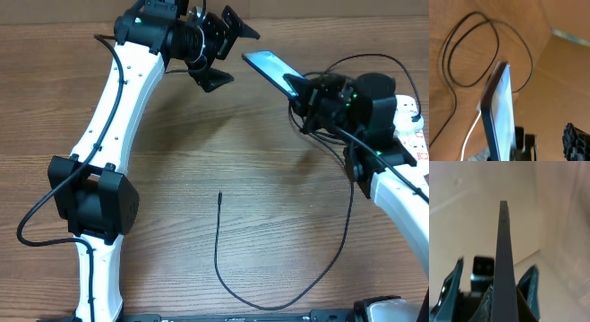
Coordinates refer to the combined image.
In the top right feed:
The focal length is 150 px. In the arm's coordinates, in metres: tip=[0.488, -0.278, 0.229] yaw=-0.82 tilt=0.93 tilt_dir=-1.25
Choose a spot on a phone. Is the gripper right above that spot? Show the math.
Phone: at (498, 107)
Spot straight below the gripper: (491, 128)
Error right in the image: about 0.015 m
Error up in the image: about 0.002 m
Image right, in the arm's axes = (cos(yaw), sin(yaw)) = (cos(-0.82), sin(-0.82)) = (0.682, -0.731)
Image up, in the arm's axes = (-sin(yaw), cos(yaw)) = (0.731, 0.682)
Move = error right * image right + error up * image up = 0.015 * (0.682, -0.731) + 0.002 * (0.731, 0.682) = (0.012, -0.010) m
Goal = tip + move = (0.488, -0.278) + (0.012, -0.010) = (0.500, -0.288) m
Distance to move = sqrt(0.012^2 + (-0.010)^2) = 0.016 m
Lined up (within 0.02 m)? 0.016 < 0.02, so yes
